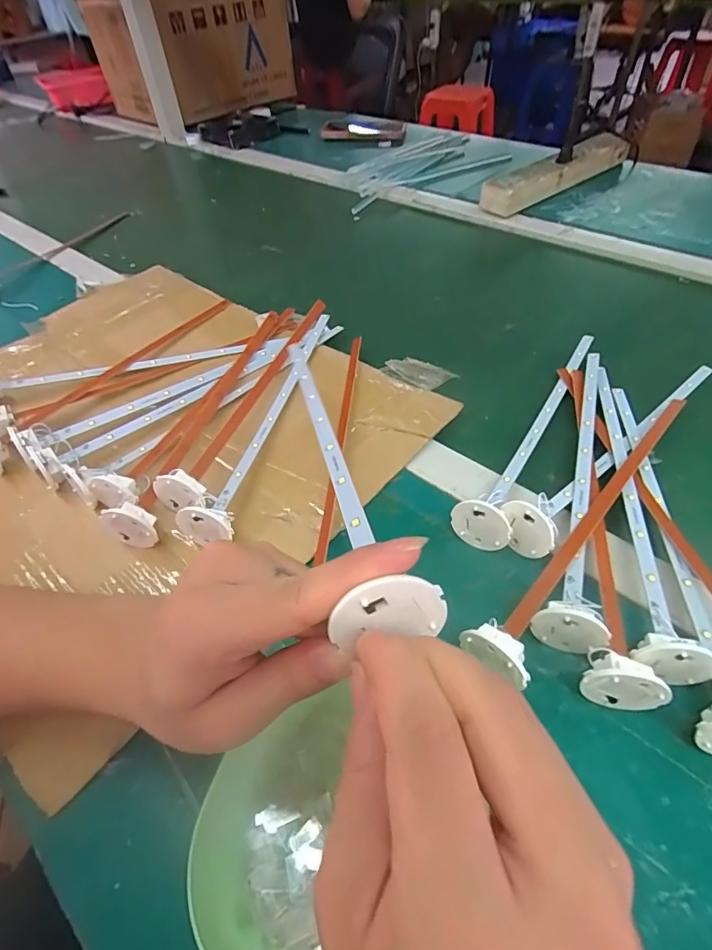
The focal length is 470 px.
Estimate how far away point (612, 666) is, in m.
0.308
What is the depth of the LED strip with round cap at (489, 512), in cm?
37.8
